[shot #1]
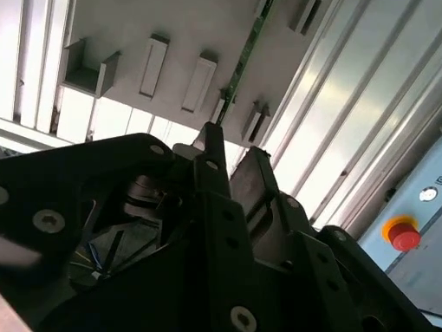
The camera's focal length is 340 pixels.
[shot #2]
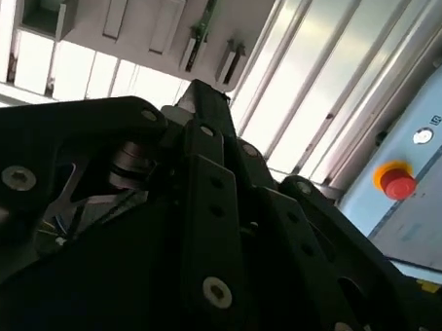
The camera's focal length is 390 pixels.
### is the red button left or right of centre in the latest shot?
right

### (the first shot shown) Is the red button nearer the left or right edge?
right

